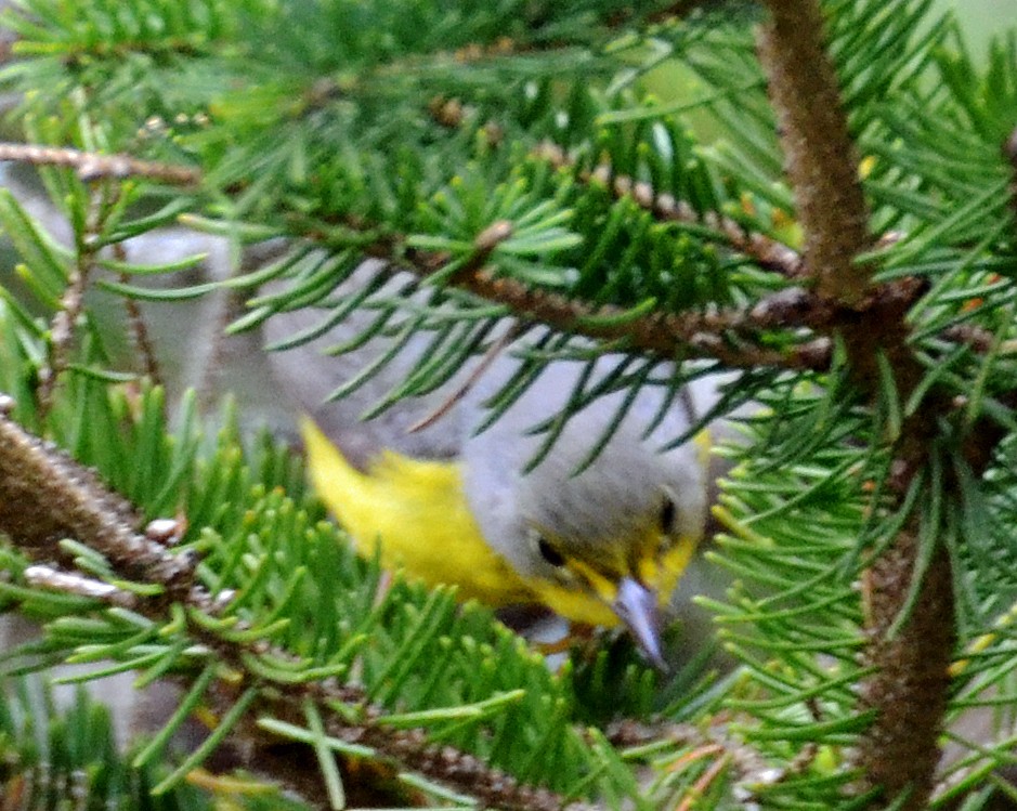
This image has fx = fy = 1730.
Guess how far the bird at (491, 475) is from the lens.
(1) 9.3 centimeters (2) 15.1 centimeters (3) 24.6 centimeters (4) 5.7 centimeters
2
